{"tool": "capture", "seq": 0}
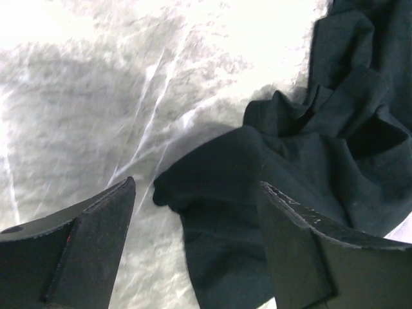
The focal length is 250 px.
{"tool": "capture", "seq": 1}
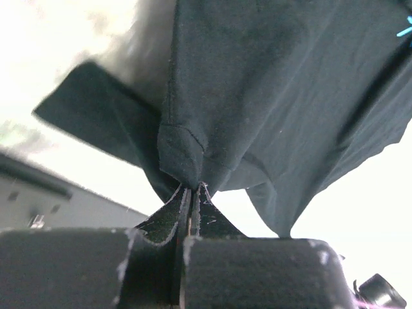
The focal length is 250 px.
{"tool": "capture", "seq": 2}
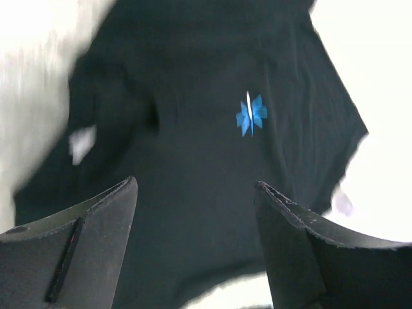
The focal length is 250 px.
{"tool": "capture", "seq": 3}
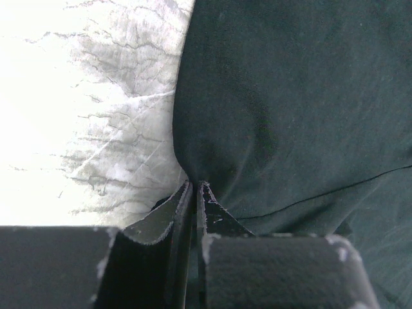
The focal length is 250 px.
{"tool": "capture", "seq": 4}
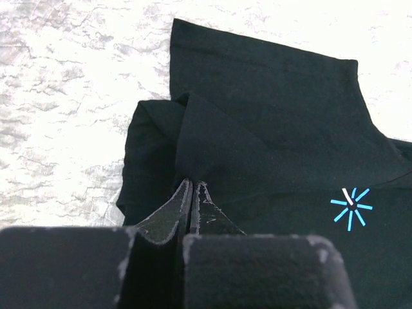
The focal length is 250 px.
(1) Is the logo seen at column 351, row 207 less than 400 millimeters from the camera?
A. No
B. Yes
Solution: B
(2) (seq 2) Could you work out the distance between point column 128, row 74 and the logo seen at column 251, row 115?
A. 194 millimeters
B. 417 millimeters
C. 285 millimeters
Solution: A
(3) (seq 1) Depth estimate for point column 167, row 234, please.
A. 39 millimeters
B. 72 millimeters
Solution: B
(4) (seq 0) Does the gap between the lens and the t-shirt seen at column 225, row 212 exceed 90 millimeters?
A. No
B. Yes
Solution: B
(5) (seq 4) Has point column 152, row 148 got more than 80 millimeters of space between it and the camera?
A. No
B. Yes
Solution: B
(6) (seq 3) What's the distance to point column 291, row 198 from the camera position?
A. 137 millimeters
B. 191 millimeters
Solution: B
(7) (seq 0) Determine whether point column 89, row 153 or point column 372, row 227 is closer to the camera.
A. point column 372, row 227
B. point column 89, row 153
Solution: B
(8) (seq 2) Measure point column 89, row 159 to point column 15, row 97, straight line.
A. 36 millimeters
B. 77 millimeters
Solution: B
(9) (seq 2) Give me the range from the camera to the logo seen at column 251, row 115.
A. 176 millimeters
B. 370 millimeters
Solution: B
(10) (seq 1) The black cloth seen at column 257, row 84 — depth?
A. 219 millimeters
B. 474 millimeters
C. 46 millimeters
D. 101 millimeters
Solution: A
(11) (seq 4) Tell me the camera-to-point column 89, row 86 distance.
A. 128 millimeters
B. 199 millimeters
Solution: B
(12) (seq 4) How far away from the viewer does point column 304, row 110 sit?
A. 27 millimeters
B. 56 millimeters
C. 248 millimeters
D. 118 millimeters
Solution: C
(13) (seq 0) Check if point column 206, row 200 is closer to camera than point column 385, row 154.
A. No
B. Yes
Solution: B
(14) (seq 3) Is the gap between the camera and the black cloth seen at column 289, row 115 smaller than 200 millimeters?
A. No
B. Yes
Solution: B
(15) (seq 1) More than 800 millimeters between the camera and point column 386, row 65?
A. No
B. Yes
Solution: A
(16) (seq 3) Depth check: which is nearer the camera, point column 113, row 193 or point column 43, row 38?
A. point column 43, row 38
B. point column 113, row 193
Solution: A
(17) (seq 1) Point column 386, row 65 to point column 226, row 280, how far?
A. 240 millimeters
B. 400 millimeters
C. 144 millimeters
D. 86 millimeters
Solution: B
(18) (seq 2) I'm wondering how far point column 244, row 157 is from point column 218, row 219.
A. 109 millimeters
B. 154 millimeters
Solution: A
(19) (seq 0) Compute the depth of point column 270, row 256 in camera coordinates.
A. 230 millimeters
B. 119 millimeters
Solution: B
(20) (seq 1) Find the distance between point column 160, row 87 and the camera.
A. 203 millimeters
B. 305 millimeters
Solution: A
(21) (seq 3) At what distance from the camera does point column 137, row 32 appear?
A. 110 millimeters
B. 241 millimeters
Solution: A
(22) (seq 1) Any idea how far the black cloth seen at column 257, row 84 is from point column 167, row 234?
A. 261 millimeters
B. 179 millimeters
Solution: B
